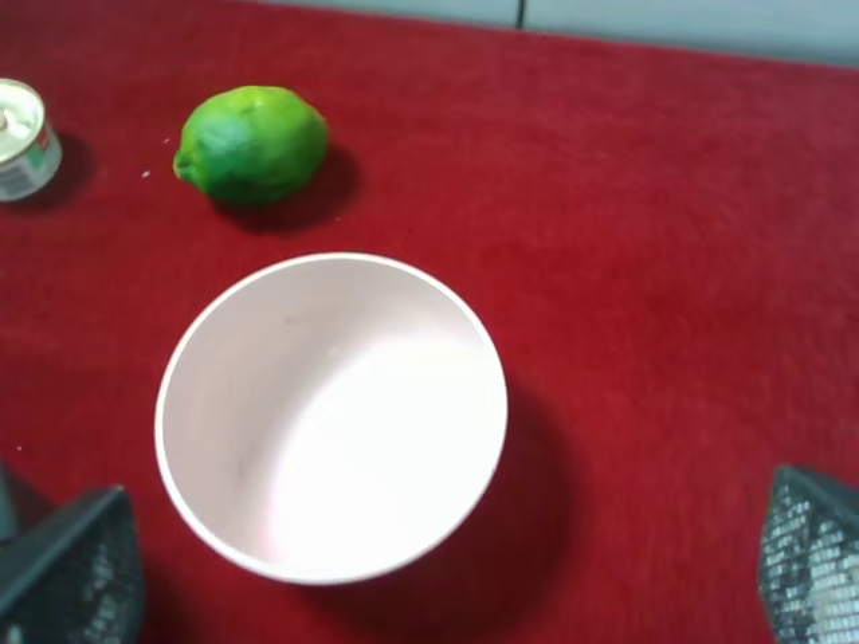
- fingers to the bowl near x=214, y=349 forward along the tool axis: 24.8 centimetres
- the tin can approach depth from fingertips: 37.2 centimetres
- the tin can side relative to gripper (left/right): left
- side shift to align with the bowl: left by 9.6 centimetres
